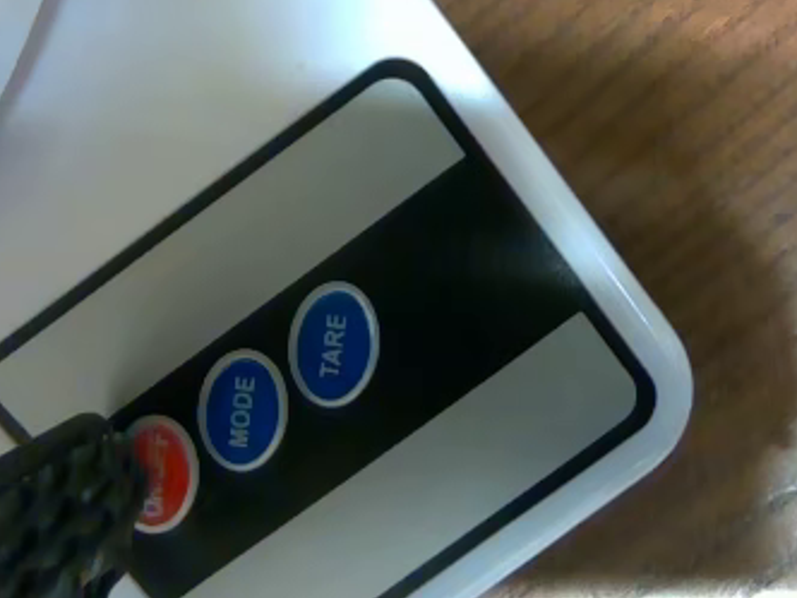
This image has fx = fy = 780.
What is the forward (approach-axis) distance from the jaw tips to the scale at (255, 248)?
1.0 centimeters.
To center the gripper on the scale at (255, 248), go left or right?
Left.
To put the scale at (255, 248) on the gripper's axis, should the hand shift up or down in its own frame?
Up.
